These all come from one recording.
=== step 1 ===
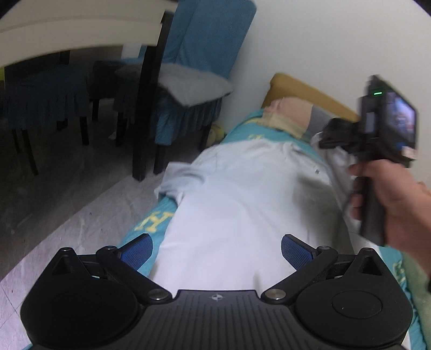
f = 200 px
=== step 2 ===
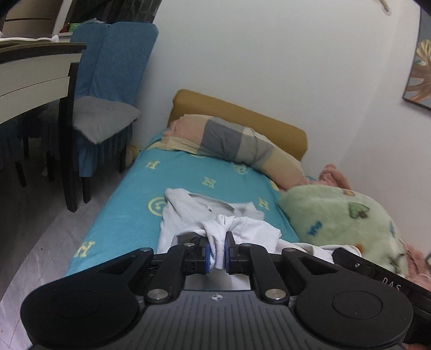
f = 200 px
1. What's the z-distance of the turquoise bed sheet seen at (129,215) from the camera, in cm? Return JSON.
{"value_cm": 45.0}
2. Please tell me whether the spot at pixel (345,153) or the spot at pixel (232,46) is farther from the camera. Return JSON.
{"value": "spot at pixel (345,153)"}
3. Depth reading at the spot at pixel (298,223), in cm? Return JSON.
{"value_cm": 59.3}
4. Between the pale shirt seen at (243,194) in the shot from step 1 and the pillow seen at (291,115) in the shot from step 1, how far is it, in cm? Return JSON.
{"value_cm": 45.6}
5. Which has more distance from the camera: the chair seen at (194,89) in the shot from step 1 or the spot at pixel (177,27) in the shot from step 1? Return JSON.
{"value": "spot at pixel (177,27) in the shot from step 1"}
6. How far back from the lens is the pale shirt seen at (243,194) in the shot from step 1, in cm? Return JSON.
{"value_cm": 32.1}
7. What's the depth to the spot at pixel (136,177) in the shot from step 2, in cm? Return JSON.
{"value_cm": 58.2}
